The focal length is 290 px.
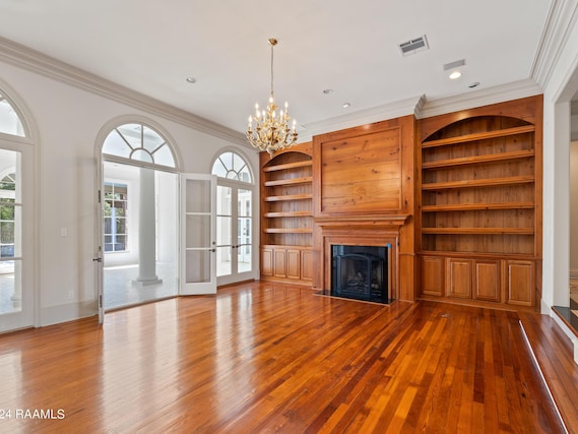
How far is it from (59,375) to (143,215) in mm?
3998

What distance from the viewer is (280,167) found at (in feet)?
22.3

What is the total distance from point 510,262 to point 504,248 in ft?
1.22

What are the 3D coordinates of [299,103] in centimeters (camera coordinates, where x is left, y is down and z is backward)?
(-18, -198, -499)

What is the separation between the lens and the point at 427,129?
5002mm

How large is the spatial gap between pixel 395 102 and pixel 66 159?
5088mm

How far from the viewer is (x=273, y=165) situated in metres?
7.17

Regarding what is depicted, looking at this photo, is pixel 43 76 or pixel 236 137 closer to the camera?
pixel 43 76

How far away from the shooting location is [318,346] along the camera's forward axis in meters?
3.09

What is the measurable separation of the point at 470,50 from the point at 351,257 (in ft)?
11.9

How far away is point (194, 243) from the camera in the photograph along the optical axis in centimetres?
561

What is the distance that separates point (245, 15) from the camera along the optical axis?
9.48 feet

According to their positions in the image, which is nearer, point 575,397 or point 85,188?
point 575,397

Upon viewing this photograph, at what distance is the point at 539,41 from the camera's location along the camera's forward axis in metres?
3.17

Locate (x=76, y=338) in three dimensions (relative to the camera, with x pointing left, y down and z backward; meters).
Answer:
(2.44, 1.40, -3.39)

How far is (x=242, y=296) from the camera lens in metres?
5.37

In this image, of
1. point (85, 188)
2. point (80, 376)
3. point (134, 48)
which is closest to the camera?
point (80, 376)

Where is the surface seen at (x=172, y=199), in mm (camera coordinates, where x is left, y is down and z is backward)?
(2898, -430, -7246)

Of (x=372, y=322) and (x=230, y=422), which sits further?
(x=372, y=322)

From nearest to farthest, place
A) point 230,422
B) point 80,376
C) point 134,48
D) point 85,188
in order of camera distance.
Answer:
1. point 230,422
2. point 80,376
3. point 134,48
4. point 85,188

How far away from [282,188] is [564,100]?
521cm

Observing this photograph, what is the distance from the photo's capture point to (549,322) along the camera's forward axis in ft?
11.2

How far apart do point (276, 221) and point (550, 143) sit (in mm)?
5291
